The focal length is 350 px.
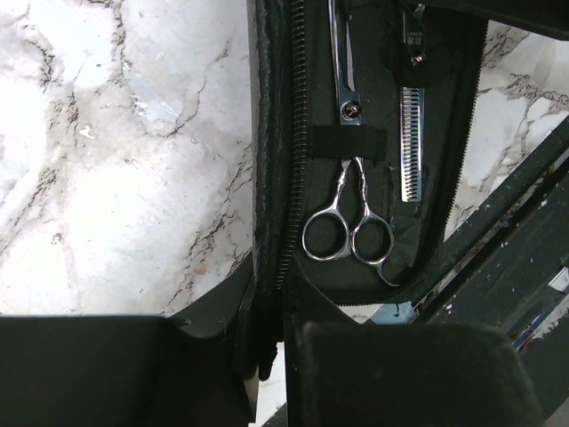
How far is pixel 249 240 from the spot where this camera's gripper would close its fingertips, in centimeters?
3.6

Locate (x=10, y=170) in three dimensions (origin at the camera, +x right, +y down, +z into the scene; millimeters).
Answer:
(-125, -21, 155)

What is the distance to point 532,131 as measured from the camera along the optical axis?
20.5 centimetres

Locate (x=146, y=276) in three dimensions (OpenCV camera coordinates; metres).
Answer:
(-0.071, 0.029, 0.174)

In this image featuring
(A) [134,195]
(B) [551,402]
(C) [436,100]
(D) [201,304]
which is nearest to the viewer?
(D) [201,304]

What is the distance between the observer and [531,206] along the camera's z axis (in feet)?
0.71

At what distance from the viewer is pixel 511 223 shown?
0.713ft

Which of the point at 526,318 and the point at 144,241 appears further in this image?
the point at 526,318

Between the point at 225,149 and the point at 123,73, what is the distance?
57mm

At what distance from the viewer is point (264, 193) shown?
0.342 feet

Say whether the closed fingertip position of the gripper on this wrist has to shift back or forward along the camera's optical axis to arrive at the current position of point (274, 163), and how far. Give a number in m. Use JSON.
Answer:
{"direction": "back", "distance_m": 0.046}

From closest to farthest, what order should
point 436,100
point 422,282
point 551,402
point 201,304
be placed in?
point 201,304 → point 436,100 → point 422,282 → point 551,402

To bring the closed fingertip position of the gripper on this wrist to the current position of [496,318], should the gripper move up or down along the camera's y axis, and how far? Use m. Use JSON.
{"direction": "down", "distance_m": 0.046}

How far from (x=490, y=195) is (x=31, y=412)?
0.779 ft

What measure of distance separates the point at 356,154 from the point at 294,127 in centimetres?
8.7

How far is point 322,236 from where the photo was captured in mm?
187

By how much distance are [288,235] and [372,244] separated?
0.10 m

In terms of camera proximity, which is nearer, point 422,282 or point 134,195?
point 134,195

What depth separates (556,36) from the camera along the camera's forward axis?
0.12 metres

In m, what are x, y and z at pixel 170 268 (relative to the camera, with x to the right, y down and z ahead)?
(-0.059, 0.025, 0.176)

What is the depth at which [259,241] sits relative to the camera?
10.6 centimetres

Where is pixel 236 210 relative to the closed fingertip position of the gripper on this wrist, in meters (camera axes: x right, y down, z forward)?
(-0.019, -0.023, 0.029)

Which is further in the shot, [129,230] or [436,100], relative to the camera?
[436,100]

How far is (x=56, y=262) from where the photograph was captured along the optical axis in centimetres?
16.5

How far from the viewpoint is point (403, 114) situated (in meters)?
0.19

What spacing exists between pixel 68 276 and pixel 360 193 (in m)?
0.15
